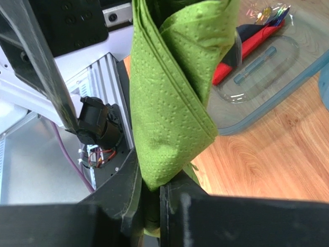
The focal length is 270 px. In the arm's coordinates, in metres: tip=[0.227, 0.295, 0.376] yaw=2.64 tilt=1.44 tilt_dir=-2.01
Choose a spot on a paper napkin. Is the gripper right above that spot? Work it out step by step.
Paper napkin: pixel (166, 98)
Where the gripper would land: (258, 239)
Error right in the picture ≈ 0.037 m (measured parallel to the ground, though from here the point appears left of the landing spot)
Error up in the picture ≈ -0.014 m (measured parallel to the ground, though from here the point appears above the landing spot)
Picture right, in the arm's axes = (cos(yaw), sin(yaw)) = (cos(2.64), sin(2.64)) = (-0.877, 0.481)
Picture up, in the arm's axes = (-sin(yaw), cos(yaw)) = (-0.481, -0.877)
Move = error right × picture right + error up × picture up = 0.037 × (-0.877, 0.481) + (-0.014) × (-0.481, -0.877) = (-0.026, 0.030) m
New position = tip + move = (0.227, 0.295) + (-0.026, 0.030) = (0.201, 0.325) m
Distance to move = √((-0.026)² + 0.030²) = 0.040 m
Lined up (within 0.02 m)? 0.040 ≥ 0.02, so no
